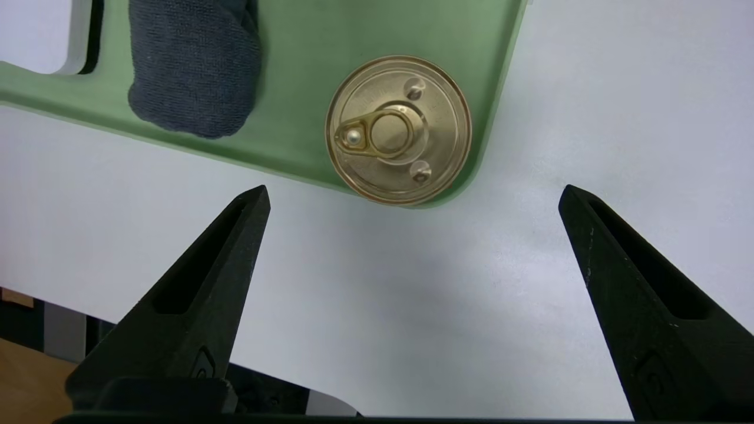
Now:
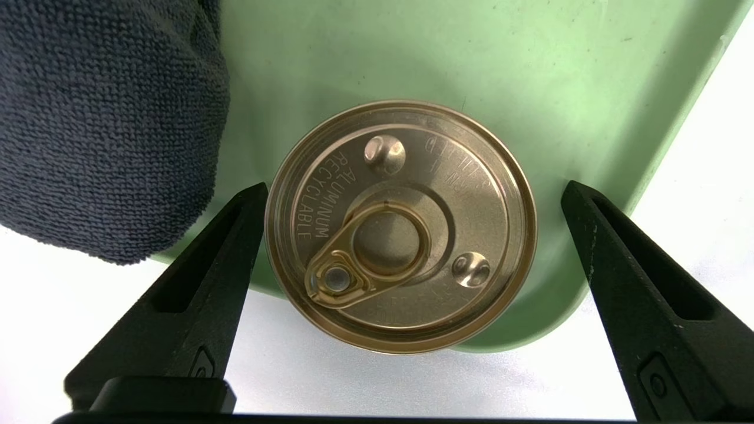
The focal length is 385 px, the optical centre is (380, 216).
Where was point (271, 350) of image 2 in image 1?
[294, 231]
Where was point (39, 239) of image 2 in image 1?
[167, 124]
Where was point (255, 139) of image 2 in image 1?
[279, 88]
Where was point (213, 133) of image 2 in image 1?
[252, 72]
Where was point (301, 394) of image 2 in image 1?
[314, 263]
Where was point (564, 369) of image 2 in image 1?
[490, 229]
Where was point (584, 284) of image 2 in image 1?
[481, 152]
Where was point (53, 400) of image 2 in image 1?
hidden
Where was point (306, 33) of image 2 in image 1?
[304, 22]
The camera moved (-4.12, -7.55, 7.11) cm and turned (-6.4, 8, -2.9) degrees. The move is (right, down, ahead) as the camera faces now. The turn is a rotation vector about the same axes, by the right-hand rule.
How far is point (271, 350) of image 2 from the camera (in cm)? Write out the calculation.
In image 1: (294, 231)
Lens distortion: small
Without the rotation = (294, 231) rotated by (6.4, -8, 2.9) degrees = (235, 182)
Disparity in y = 182 - 350 = -168 px
Pixels from centre = 182 - 216 = -34 px
Depth = (focal length × move down - pixels from centre × move ahead) / disparity = (385 × (-7.55) - (-34) × 7.11) / (-168) = (-2906.75 - (-241.74)) / (-168) = -2665.01 / (-168) = 15.9 cm
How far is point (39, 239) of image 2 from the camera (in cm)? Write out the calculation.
In image 1: (167, 124)
Lens distortion: small
Without the rotation = (167, 124) rotated by (6.4, -8, 2.9) degrees = (87, 52)
Disparity in y = 52 - 239 = -187 px
Pixels from centre = 52 - 216 = -164 px
Depth = (focal length × move down - pixels from centre × move ahead) / disparity = (385 × (-7.55) - (-164) × 7.11) / (-187) = (-2906.75 - (-1166.04)) / (-187) = -1740.71 / (-187) = 9.3 cm
